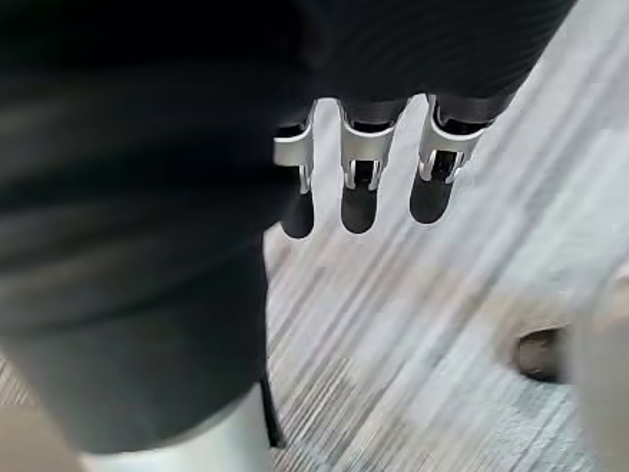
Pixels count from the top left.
Question: distance from camera to the spot at pixel (284, 223)? (in metres) Return JSON.
Answer: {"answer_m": 0.163}

Question: distance from camera to the spot at pixel (72, 423)? (in metres) Return JSON.
Answer: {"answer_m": 0.062}

Question: distance from camera to the spot at pixel (148, 433)? (in metres) Return JSON.
Answer: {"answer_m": 0.062}

Question: distance from camera to the spot at pixel (457, 261)? (in metres) Return JSON.
Answer: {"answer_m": 0.562}

Question: distance from camera to the spot at pixel (407, 439)? (in metres) Return JSON.
Answer: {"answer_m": 0.542}

Question: distance from camera to the spot at pixel (288, 79)? (in metres) Return JSON.
Answer: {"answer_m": 0.066}

